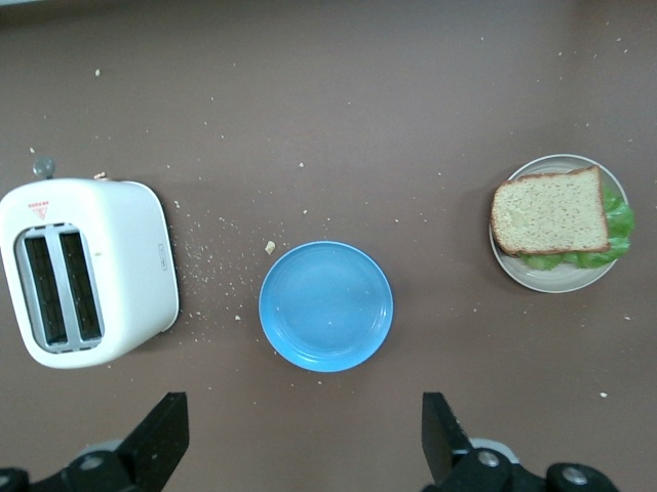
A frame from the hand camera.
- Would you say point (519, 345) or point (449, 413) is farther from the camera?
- point (519, 345)
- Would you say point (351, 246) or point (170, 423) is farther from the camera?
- point (351, 246)
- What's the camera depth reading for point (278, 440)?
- 0.635 metres
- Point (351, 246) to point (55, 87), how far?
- 0.498 metres
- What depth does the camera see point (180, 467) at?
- 0.646 metres
